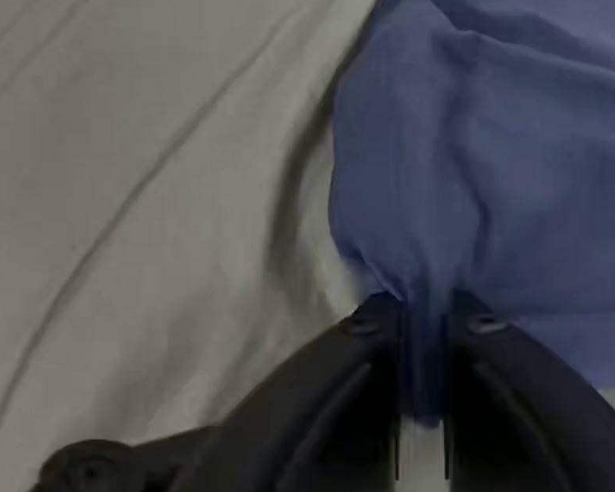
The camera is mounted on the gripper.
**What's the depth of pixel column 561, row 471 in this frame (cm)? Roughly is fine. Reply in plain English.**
5 cm or so.

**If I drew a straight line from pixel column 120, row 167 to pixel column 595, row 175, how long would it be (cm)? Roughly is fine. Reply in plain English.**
Best guess: 15 cm.

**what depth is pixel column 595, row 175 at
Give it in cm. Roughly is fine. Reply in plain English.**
Close to 13 cm.

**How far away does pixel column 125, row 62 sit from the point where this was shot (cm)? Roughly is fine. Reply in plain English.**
I'd estimate 13 cm.

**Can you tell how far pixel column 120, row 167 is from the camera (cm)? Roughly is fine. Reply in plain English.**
The camera is 12 cm from pixel column 120, row 167.

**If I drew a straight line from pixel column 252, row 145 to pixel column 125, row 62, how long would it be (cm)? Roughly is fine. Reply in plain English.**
Approximately 5 cm.

